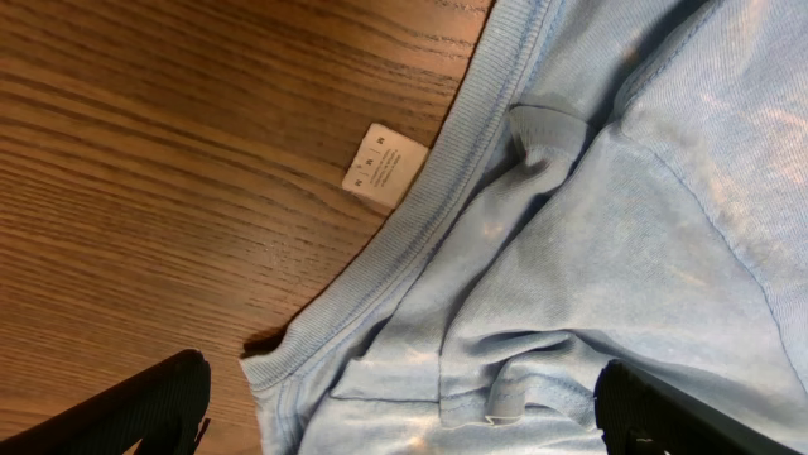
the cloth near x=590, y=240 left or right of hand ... Right
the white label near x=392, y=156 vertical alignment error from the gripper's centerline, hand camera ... 31 millimeters up
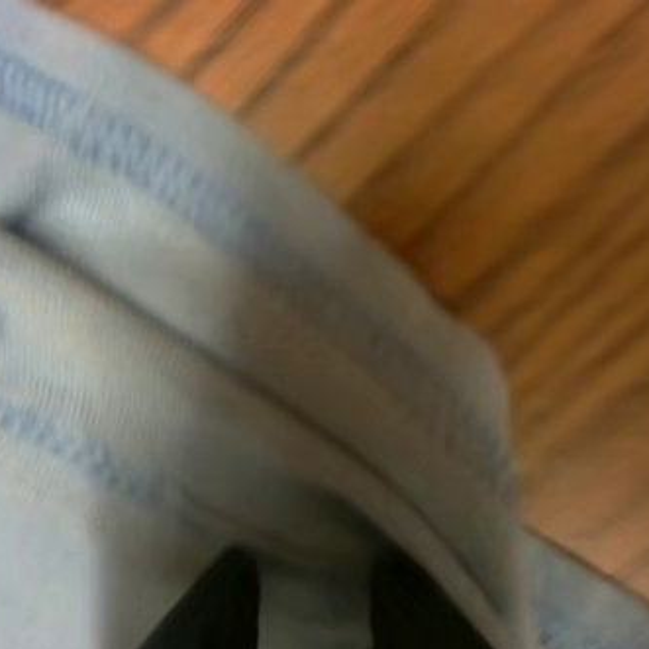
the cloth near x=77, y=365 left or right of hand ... Left
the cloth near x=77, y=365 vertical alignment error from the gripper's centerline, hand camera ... 30 millimeters up
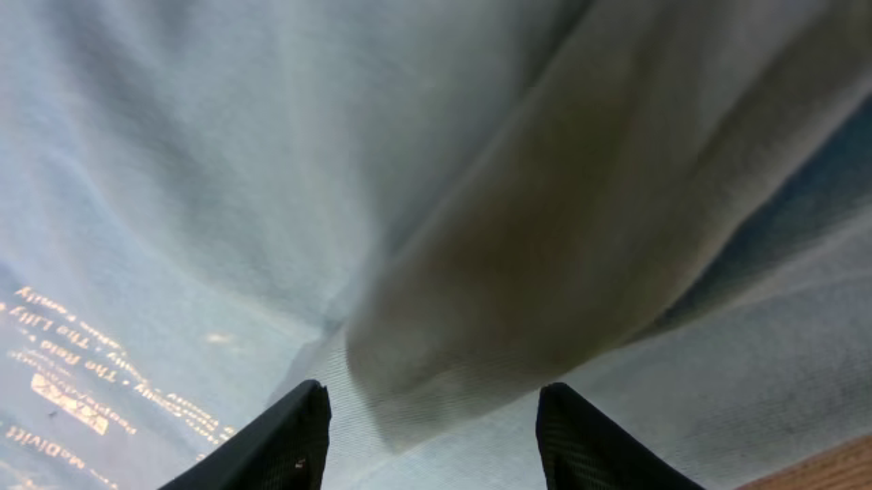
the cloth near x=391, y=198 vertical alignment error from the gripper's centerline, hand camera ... 39 millimeters up
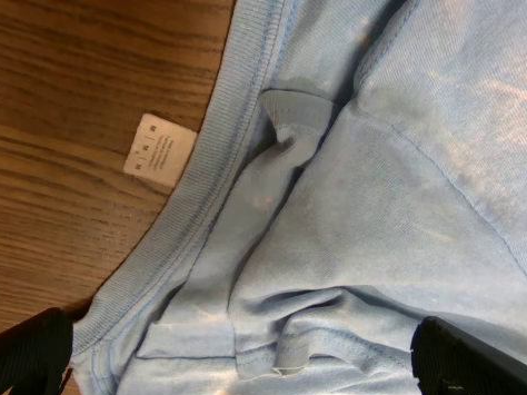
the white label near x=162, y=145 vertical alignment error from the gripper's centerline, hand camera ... 28 millimeters up
